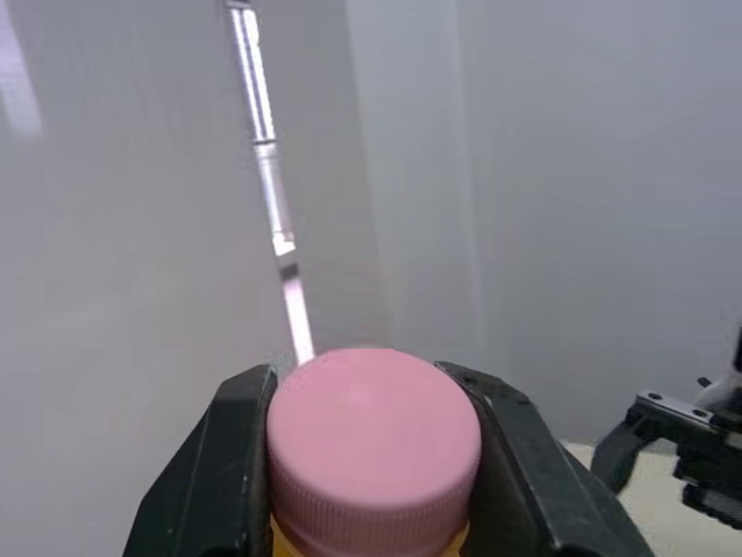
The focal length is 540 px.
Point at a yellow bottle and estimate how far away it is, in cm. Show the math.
Location: (375, 443)
Edges: (272, 503), (467, 500)
Size in the image = sqrt((467 - 272)^2 + (503 - 500)^2) = 195 px
Actual size ≈ 2.7 cm
Depth = focal length * actual size / size in the image = 540 * 2.7 / 195 = 7.5 cm
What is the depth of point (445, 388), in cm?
8.0
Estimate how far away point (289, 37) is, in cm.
84.6
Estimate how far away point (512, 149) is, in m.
0.838
